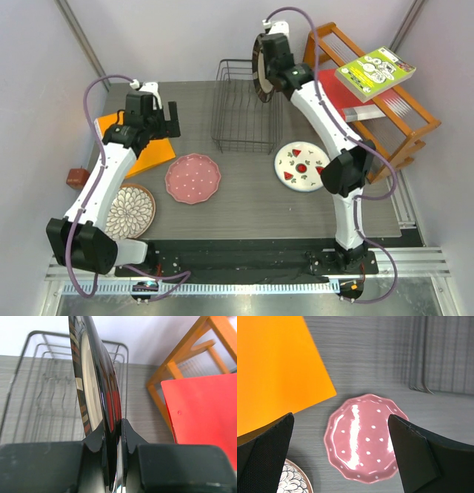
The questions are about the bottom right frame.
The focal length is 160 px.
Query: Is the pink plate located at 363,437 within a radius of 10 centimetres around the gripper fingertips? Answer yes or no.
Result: No.
